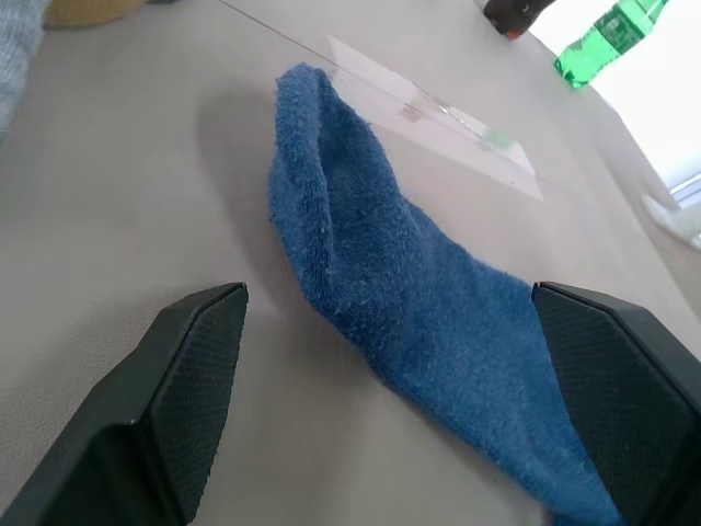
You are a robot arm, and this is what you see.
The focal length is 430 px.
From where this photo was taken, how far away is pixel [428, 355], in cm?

13.2 centimetres

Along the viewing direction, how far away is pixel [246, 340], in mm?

105 millimetres

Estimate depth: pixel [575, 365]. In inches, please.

3.3 inches

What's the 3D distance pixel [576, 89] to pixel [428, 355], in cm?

66.9 centimetres

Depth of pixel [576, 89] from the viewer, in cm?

64.5 centimetres

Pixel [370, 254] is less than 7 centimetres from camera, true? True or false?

false

